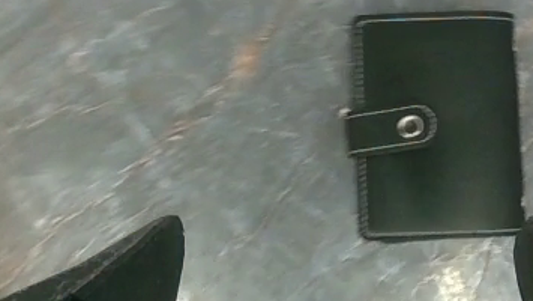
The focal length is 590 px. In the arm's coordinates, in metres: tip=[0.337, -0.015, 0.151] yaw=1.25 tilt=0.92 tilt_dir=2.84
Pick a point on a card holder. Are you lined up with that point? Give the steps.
Card holder: at (436, 127)
Going straight down, the gripper lands at: (355, 210)
Gap right in the image ~ 0.036 m
Gap up in the image ~ 0.036 m
Image right, in the arm's axes = (cos(yaw), sin(yaw)) = (cos(1.25), sin(1.25)) = (0.315, 0.949)
Image up, in the arm's axes = (-sin(yaw), cos(yaw)) = (-0.949, 0.315)
Move = gap right * image right + gap up * image up = 0.036 * (0.315, 0.949) + 0.036 * (-0.949, 0.315) = (-0.023, 0.046) m
New position = tip + move = (0.337, -0.015) + (-0.023, 0.046) = (0.314, 0.031) m
Distance to move = sqrt((-0.023)**2 + 0.046**2) = 0.051 m
Lined up (within 0.02 m)? 0.051 >= 0.02, so no
